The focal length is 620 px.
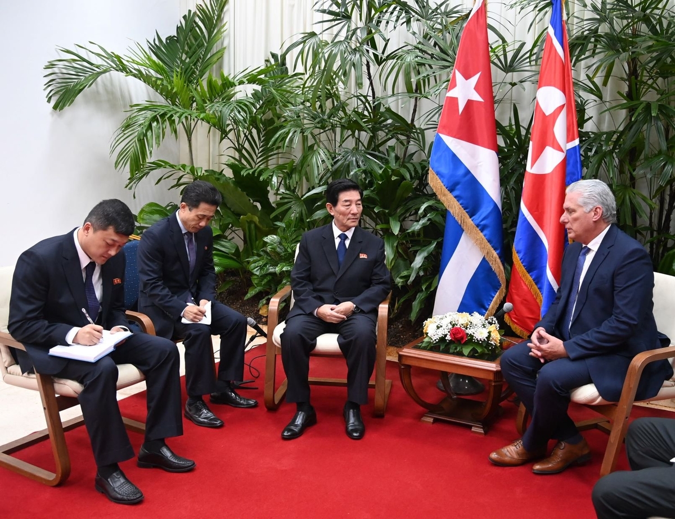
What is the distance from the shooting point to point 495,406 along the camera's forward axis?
3.17 metres

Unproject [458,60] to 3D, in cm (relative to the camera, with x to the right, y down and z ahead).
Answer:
(72, -119, 372)

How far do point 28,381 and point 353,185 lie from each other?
73.0 inches

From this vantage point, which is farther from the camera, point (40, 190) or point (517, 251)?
point (40, 190)

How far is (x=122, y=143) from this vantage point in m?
5.43

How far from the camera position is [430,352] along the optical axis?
3.17 metres

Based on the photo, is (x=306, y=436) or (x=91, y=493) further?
(x=306, y=436)

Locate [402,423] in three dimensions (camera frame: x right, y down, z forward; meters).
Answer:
(0.35, 0.87, 3.30)

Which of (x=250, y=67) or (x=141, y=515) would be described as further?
(x=250, y=67)

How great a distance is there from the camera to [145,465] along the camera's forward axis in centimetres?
277

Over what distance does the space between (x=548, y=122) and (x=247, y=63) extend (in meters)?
3.08

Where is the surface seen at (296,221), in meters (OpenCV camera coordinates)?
(-0.31, -0.29, 4.70)

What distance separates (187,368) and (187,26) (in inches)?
139

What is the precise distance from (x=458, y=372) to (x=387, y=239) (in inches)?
53.1

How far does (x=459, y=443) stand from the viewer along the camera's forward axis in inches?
121

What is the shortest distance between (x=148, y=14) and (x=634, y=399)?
5.03m

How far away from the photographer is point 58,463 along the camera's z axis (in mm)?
2531

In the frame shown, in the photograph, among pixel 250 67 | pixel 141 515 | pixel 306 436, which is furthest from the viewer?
pixel 250 67

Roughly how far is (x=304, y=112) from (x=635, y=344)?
283 cm

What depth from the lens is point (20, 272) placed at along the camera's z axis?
2523 mm

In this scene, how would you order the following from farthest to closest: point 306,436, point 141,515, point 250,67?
1. point 250,67
2. point 306,436
3. point 141,515

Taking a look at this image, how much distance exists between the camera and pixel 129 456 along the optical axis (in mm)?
2531

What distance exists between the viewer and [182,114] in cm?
498
